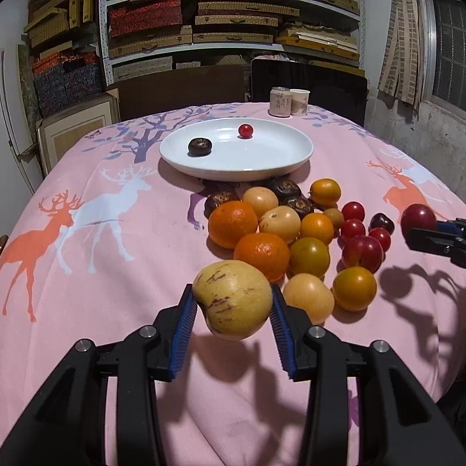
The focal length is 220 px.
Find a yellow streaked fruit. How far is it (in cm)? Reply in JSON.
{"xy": [233, 299], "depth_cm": 9.3}
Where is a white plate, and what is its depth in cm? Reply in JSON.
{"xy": [292, 163], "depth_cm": 26.8}
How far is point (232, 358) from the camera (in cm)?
13.8
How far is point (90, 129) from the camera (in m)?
1.073
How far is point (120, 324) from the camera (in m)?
0.153
